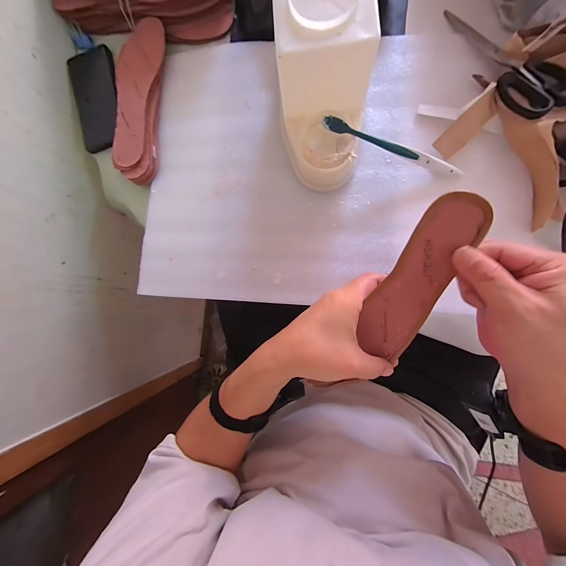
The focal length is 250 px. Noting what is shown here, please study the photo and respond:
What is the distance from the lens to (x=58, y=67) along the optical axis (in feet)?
1.340

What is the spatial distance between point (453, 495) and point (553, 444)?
5.16 inches

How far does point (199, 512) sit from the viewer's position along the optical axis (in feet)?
0.810

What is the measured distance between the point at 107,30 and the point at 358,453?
75.3 centimetres

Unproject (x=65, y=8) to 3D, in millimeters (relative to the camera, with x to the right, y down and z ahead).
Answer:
(-341, -430, 391)

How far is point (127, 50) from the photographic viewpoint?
15.14 inches

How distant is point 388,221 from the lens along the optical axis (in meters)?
0.321

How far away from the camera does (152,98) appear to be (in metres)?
0.379

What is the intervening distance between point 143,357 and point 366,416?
22.69 inches

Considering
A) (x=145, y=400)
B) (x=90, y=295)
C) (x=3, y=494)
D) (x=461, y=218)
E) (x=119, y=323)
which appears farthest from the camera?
(x=145, y=400)

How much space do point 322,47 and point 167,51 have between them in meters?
0.294

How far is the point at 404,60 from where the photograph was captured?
33.8 centimetres

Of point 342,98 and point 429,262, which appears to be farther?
point 342,98

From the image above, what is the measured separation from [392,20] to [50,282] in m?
0.683

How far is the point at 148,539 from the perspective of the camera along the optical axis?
223mm

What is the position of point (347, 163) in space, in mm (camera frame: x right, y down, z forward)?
(76, -139, 292)

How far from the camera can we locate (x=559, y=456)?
229 millimetres

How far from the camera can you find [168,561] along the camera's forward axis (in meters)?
0.207

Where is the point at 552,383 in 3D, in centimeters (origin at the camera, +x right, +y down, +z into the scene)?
(21.8, 8.1, 20.1)

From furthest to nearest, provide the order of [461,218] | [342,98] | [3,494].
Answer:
[3,494] → [342,98] → [461,218]

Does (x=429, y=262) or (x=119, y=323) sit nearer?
(x=429, y=262)

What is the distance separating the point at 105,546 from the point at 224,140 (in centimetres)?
46.2

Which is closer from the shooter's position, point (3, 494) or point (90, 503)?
point (3, 494)
